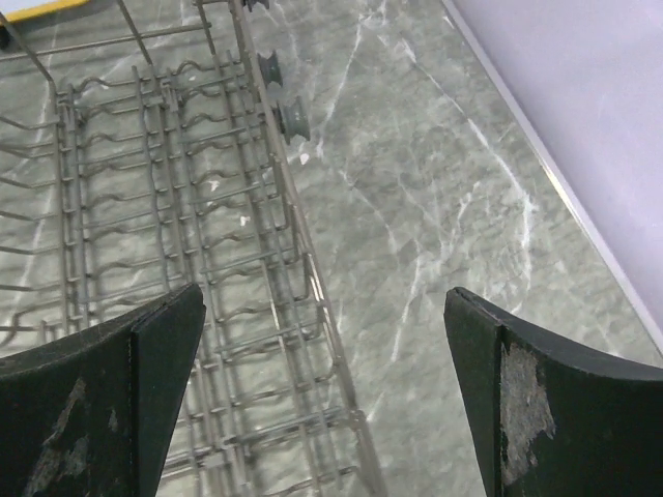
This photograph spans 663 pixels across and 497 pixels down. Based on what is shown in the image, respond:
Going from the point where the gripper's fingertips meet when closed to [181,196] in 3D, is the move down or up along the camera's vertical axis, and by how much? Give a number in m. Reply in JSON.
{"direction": "up", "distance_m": 0.057}

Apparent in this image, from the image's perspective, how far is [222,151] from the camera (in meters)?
0.343

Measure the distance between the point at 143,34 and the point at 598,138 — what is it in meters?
0.422

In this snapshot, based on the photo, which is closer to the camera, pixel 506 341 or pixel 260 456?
pixel 506 341

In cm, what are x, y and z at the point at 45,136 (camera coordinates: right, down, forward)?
(-24.9, -9.2, 34.0)

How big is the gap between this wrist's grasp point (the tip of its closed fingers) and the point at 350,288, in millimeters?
160

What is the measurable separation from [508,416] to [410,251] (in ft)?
0.742

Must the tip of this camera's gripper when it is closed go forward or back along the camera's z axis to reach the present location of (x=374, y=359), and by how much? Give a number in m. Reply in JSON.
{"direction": "forward", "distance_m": 0.140}

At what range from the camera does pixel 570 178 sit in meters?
0.388

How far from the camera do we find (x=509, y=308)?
309 millimetres

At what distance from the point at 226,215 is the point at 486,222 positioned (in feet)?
0.692

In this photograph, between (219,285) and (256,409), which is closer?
(256,409)

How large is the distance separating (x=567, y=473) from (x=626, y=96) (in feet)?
1.082

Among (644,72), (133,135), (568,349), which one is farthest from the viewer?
(133,135)

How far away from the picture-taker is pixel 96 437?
0.260ft

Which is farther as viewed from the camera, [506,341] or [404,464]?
[404,464]

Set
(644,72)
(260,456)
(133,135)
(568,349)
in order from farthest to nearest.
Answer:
(133,135), (644,72), (260,456), (568,349)

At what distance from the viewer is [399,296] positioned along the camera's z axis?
1.010ft

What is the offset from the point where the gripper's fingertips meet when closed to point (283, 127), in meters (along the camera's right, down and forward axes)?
(-0.034, -0.095, 0.120)

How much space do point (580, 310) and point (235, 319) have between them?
0.859ft

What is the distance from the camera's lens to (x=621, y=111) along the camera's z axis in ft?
1.035

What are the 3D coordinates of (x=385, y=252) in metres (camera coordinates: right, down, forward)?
(0.036, 0.005, 0.320)

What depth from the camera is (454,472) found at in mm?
266

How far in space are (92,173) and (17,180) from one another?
0.196 ft

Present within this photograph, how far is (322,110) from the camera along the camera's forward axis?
36.6 cm

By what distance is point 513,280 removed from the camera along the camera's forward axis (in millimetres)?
317

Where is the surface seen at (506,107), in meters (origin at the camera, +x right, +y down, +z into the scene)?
(0.156, -0.130, 0.380)
